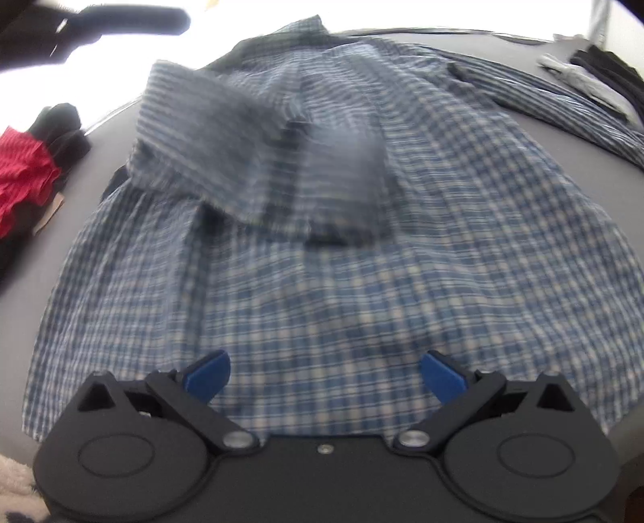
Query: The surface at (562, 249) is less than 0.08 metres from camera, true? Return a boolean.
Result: false
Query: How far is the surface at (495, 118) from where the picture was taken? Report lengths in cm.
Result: 24.3 centimetres
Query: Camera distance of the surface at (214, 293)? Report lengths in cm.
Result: 20.7 centimetres
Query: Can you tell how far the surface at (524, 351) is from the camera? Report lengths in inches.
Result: 6.0 inches
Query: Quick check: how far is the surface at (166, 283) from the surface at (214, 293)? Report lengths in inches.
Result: 1.9 inches
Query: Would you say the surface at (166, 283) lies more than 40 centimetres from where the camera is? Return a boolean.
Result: false
